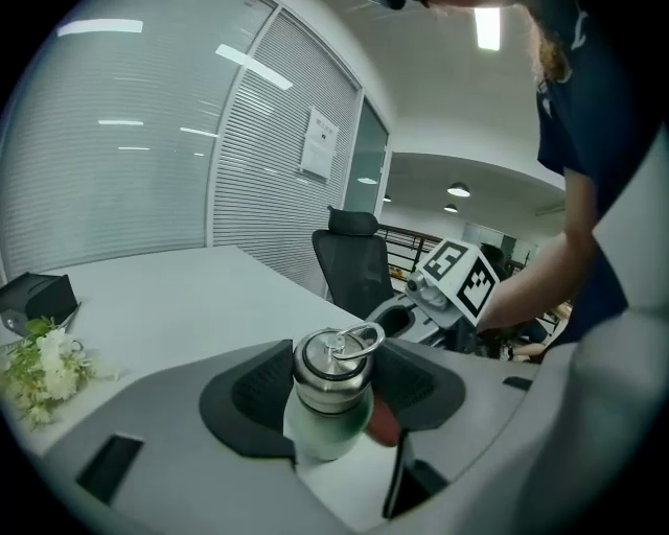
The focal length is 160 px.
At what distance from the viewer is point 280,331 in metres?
0.278

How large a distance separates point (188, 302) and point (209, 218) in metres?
0.518

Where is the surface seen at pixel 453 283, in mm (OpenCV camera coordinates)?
(116, 18, 131)

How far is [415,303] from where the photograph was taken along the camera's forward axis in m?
0.192

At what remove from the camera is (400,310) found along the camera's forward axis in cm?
20.6

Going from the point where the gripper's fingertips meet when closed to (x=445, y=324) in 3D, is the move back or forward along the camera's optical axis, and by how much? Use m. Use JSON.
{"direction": "forward", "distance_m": 0.027}

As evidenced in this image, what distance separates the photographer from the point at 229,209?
68.6 cm

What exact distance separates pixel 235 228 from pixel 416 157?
2499 mm

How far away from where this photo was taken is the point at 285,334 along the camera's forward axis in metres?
0.274

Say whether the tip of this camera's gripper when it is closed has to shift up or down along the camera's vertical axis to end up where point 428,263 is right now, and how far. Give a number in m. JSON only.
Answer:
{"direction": "up", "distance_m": 0.055}

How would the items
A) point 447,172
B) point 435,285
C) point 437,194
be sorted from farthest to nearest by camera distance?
point 437,194, point 447,172, point 435,285

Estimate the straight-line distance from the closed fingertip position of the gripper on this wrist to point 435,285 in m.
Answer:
0.130

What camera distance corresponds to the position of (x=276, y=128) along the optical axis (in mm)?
695

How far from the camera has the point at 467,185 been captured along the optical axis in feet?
7.515

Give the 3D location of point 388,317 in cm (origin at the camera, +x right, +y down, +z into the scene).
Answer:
(8.1, 7.7, 21.8)

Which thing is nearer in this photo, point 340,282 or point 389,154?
point 340,282

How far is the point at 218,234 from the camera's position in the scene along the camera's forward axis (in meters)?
0.682

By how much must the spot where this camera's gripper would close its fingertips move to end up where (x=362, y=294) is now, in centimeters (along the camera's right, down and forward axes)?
(13.8, 9.5, 66.6)

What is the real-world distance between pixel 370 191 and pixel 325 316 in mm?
1874

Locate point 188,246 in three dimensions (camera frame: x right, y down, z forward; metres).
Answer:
(-0.673, -0.088, 0.580)

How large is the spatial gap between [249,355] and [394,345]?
0.075 metres

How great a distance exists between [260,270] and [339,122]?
1.309m

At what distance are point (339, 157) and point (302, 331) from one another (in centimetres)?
136.3

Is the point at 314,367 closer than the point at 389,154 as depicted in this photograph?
Yes

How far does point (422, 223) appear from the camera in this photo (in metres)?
3.587

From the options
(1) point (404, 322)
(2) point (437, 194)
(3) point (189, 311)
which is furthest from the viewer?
(2) point (437, 194)

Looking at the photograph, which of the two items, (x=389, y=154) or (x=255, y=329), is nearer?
(x=255, y=329)
